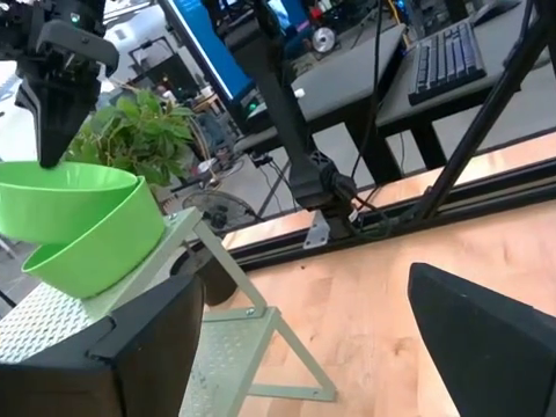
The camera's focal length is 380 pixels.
Operator: In which direction and by how much should the end effector translate sideways to align with the green bowl at (81, 266)? Use meters. Just the number. Positive means left.
Robot: +0.151
Operator: Starting from the current fingertip position, how should the arm move in the gripper frame to reach the perforated stand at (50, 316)? Use meters. Just the number. Positive means left and up and forward.
Robot: (+0.186, -0.126, +0.156)
Operator: Given the gripper's current pointing direction, how far ahead of the fingertips is the green bowl at (81, 266)? Use meters. Just the number.
Robot: 0.152
